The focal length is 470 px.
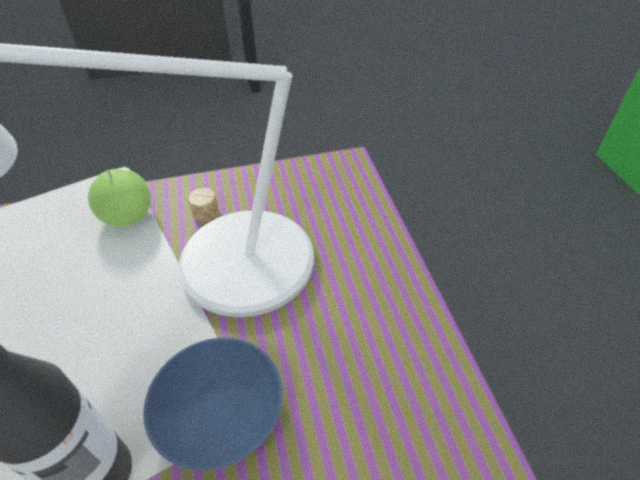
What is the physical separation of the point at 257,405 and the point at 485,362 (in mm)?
1053

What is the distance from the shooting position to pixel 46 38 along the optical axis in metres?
2.79

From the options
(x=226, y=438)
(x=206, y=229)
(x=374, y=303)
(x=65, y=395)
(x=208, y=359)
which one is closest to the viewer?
(x=65, y=395)

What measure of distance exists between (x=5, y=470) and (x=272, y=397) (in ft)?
0.77

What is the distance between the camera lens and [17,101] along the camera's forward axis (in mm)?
2314

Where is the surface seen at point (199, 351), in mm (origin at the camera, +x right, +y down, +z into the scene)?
(-116, 107, 455)

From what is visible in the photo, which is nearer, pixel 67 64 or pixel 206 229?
pixel 67 64

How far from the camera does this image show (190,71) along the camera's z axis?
0.37 metres

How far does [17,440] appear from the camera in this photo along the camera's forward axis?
11.09 inches

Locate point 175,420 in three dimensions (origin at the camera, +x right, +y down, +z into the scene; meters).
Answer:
(-0.130, 0.162, 0.426)

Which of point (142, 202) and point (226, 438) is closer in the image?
point (226, 438)

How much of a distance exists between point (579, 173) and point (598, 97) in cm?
63.8

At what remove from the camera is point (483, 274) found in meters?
1.54

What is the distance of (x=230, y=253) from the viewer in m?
0.55

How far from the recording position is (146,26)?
232.6cm

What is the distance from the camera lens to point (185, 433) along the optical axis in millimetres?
420

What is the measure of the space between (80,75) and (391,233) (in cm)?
247.0
